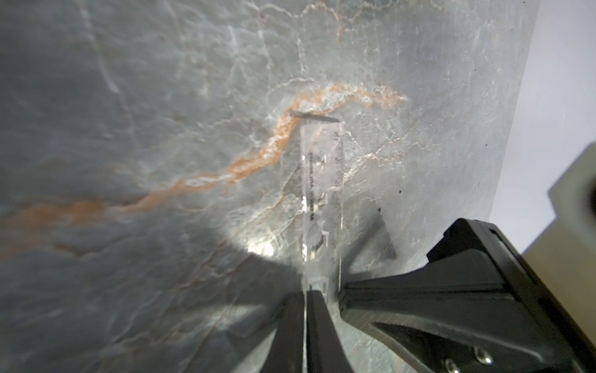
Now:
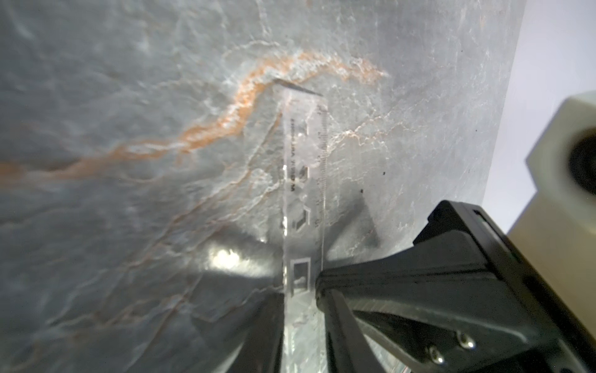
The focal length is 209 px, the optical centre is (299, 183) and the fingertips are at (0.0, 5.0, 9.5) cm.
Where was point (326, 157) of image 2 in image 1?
[349, 180]
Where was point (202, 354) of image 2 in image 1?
[235, 367]
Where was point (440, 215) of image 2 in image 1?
[456, 232]
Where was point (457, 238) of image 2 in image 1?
[475, 258]
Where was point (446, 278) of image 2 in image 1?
[465, 297]
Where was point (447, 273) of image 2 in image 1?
[466, 292]
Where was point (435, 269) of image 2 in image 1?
[454, 287]
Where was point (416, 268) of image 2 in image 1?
[437, 285]
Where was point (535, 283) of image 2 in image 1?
[551, 305]
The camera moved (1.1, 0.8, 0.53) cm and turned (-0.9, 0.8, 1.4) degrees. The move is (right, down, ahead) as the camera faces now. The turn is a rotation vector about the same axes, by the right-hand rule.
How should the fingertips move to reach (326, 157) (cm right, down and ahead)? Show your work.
In image 1: (349, 180)
Lens distortion: small
Without the rotation = (349, 180) rotated by (0.9, -0.8, -1.4) degrees = (346, 176)
Parallax in x = 346 - 326 = 20 px
Pixels from centre = 346 - 299 = 47 px
Depth = (focal length * move right - pixels from centre * move ahead) / parallax = (209 * 1.1 - 47 * 0.53) / 20 = (229.9 - 24.91) / 20 = 204.99 / 20 = 10.2 cm
Right of the camera = (x - centre x) * depth / focal length = (326 - 299) * 10.2 / 209 = 1.3 cm
Down from the camera = (y - centre y) * depth / focal length = (157 - 183) * 10.2 / 209 = -1.3 cm
From the fingertips = (right, down, depth) - fingertips = (1.3, -1.3, 10.2) - (0.0, 5.0, 9.5) = (1.3, -6.3, 0.7) cm
Between the fingers? no
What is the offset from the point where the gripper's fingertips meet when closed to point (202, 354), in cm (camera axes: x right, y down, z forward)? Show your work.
In image 1: (235, 367)
Lens distortion: small
Without the rotation = (235, 367) rotated by (0.9, -0.8, -1.4) degrees = (237, 364)
Parallax in x = 237 - 202 = 35 px
Pixels from centre = 237 - 299 = -62 px
Depth = (focal length * move right - pixels from centre * move ahead) / parallax = (209 * 1.1 - (-62) * 0.53) / 35 = (229.9 - (-32.86)) / 35 = 262.76 / 35 = 7.5 cm
Right of the camera: about -3.5 cm
Down from the camera: about 5.7 cm
From the fingertips = (right, down, depth) - fingertips = (-3.5, 5.7, 7.5) - (0.0, 5.0, 9.5) = (-3.5, 0.7, -2.0) cm
Between the fingers? maybe
